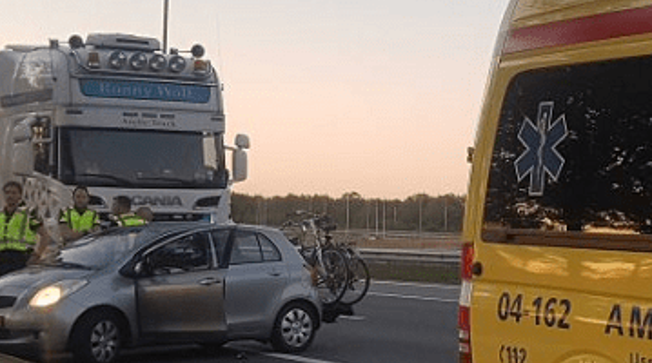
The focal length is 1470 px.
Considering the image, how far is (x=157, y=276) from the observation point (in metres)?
14.3

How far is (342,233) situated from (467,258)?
55.9 metres

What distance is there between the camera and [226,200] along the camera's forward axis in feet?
61.7

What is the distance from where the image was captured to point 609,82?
19.4 feet

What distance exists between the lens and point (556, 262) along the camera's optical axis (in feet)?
19.6

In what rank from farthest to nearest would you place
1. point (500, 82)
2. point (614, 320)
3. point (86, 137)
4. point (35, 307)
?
point (86, 137)
point (35, 307)
point (500, 82)
point (614, 320)

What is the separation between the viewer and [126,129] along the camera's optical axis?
716 inches

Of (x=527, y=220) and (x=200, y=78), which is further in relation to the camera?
(x=200, y=78)

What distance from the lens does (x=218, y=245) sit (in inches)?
585

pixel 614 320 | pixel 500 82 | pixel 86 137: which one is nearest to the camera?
pixel 614 320

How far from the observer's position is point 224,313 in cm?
1469

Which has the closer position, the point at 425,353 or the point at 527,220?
the point at 527,220

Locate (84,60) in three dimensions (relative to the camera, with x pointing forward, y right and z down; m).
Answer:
(18.27, -3.00, -1.50)

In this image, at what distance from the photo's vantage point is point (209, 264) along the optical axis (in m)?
14.7

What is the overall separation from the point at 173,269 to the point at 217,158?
4.57 metres

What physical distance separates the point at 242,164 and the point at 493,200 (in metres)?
12.5

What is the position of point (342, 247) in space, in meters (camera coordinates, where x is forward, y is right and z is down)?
(21.43, 0.24, 0.97)

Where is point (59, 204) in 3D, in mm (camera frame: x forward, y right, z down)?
(17549, -3190, 272)

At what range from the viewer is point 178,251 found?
14.5m

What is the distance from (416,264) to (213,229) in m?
23.7

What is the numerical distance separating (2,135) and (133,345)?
6.10m

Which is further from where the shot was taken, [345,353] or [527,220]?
[345,353]

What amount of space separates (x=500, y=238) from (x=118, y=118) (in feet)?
39.8
